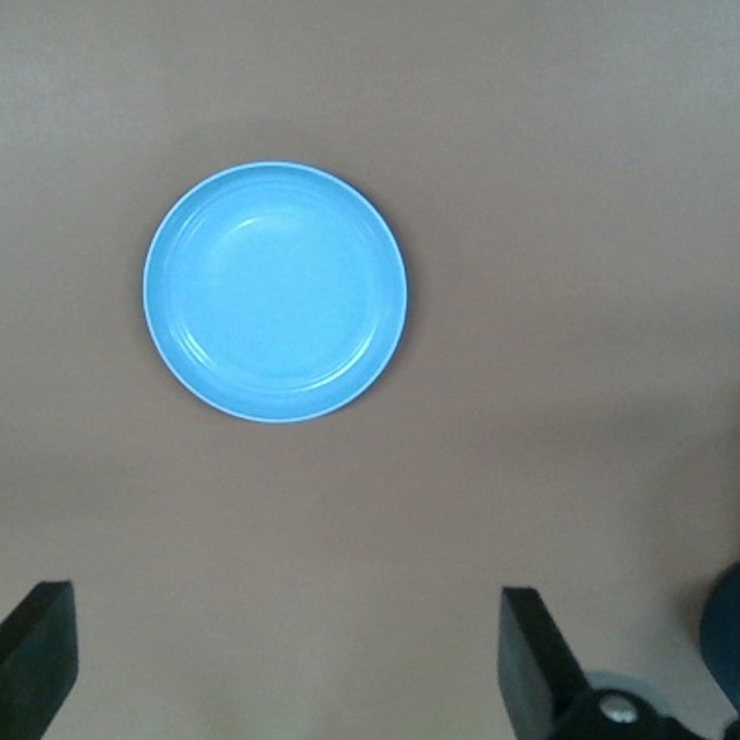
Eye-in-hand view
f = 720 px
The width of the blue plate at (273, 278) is 19.7 cm.
